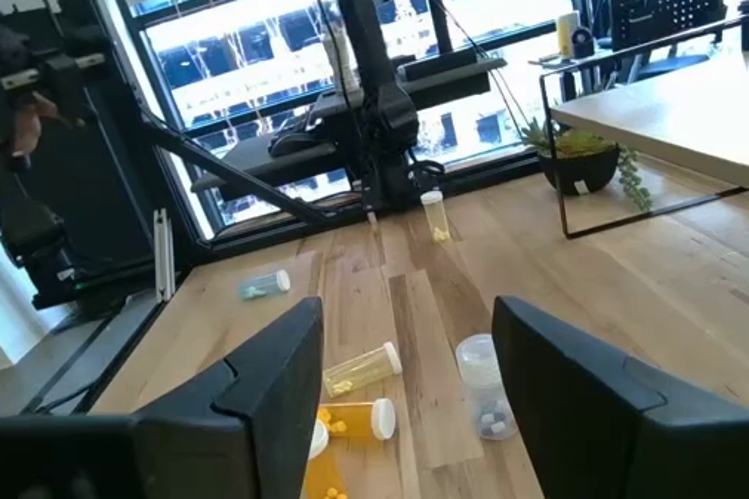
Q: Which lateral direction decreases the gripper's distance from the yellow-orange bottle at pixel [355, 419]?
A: left
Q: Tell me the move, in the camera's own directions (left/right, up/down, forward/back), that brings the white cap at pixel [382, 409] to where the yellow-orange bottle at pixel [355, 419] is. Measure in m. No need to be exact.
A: 0.02 metres left, 0.01 metres down, 0.01 metres forward
